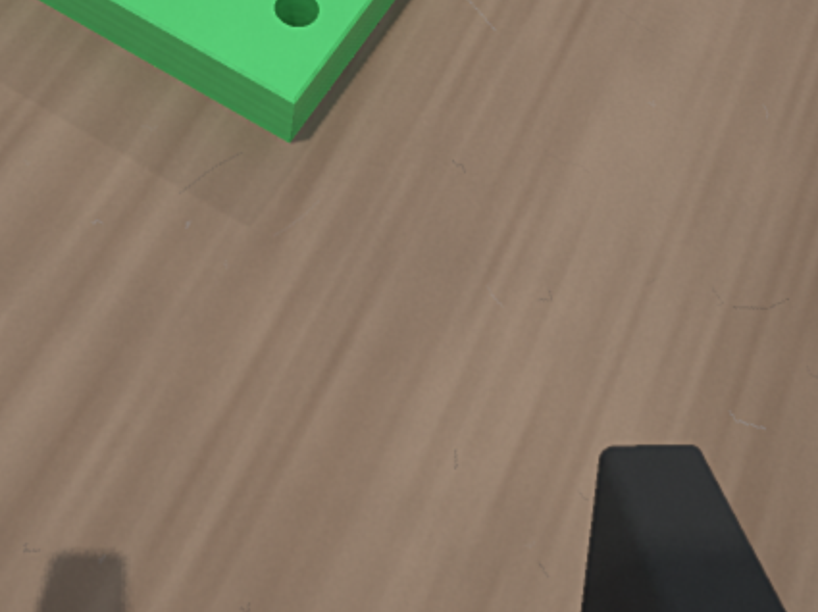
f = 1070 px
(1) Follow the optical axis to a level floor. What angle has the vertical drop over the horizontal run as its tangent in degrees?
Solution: 65
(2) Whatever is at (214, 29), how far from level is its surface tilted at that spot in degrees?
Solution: 0
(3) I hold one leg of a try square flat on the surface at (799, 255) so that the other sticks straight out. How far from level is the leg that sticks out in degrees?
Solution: 90
